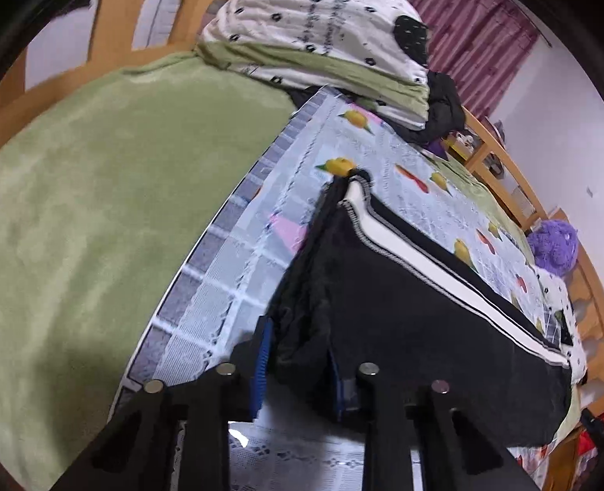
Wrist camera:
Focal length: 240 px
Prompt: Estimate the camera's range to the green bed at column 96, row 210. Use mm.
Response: The green bed at column 96, row 210 is at a depth of 128 mm.

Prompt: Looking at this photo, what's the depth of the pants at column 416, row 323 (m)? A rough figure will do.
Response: The distance between the lens and the pants at column 416, row 323 is 0.17 m.

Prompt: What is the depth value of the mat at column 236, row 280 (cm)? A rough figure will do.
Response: The mat at column 236, row 280 is at a depth of 15 cm.

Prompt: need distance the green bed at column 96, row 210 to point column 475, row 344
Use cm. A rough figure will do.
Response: Measured in 3D, the distance from the green bed at column 96, row 210 to point column 475, row 344 is 37 cm.

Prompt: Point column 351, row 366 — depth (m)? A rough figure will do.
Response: From the lens, point column 351, row 366 is about 0.08 m away.

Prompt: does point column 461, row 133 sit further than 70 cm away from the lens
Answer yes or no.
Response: Yes.

